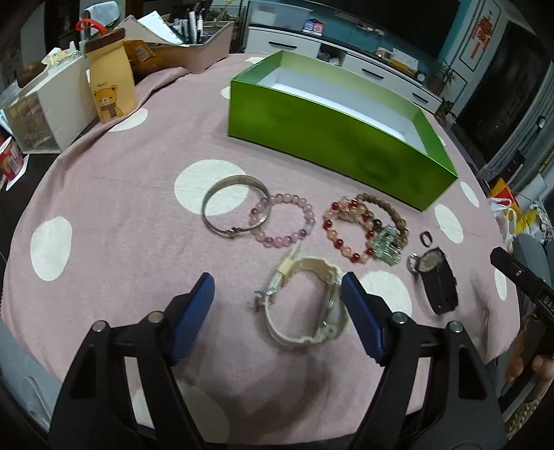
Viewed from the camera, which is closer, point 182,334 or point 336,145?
point 182,334

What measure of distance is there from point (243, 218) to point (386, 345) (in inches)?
5.79

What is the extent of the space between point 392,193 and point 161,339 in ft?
0.873

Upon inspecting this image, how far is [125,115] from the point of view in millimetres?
228

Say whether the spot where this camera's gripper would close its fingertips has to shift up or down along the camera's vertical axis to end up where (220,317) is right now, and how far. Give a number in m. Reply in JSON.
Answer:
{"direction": "down", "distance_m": 0.035}

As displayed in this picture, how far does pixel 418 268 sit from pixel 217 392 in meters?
0.212

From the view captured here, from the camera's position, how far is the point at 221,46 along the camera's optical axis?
1.179 feet

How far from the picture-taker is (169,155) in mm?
204

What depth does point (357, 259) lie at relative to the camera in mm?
177

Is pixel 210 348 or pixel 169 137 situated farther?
pixel 169 137

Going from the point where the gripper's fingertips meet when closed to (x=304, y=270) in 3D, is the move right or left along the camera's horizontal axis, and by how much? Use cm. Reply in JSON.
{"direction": "right", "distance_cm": 2.2}

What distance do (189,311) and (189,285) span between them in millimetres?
70

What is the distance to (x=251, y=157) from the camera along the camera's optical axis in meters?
0.224

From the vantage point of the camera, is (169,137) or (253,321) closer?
(253,321)

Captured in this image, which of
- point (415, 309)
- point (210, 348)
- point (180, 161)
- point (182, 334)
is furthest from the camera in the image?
point (180, 161)

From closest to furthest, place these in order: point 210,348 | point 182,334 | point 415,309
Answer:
point 182,334, point 210,348, point 415,309

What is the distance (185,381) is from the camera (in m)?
0.104

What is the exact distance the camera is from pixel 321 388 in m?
0.118

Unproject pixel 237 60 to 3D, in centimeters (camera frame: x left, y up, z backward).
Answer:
(9.5, 38.4, -40.2)

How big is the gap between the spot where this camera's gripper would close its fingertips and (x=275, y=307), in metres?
0.035

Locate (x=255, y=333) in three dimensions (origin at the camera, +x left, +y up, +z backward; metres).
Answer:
(0.015, -0.081, -0.134)

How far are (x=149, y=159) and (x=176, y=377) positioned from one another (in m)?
0.210

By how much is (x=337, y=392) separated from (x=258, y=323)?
85mm

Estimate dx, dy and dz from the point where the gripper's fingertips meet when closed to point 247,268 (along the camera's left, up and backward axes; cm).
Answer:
(2.2, -0.3, -2.9)

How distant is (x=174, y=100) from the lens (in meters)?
0.266

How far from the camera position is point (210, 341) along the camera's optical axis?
0.125 m

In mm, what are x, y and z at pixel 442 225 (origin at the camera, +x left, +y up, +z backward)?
(-238, -8, -238)
